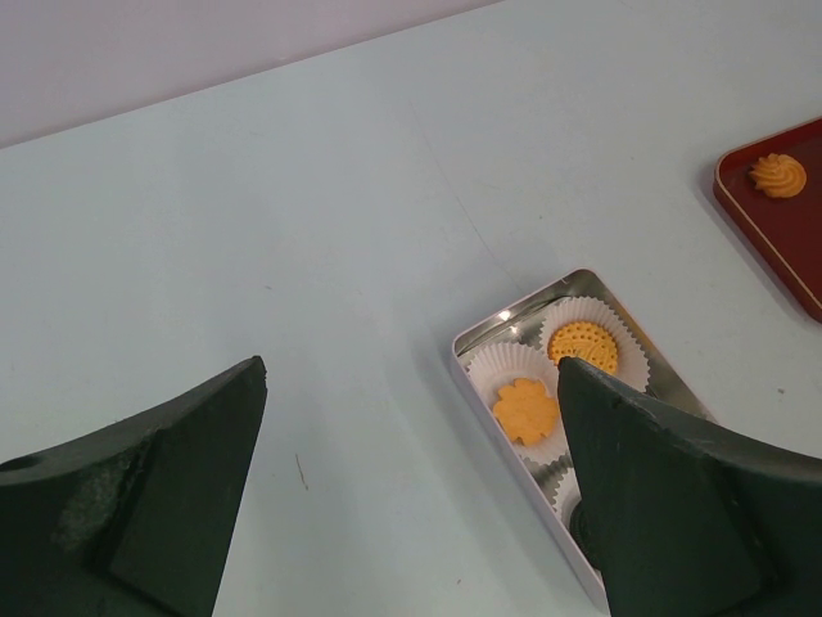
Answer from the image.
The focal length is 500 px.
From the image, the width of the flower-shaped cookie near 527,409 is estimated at 0.038 metres.
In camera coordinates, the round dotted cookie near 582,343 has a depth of 0.351 metres.
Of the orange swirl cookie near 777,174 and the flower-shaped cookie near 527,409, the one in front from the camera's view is the flower-shaped cookie.
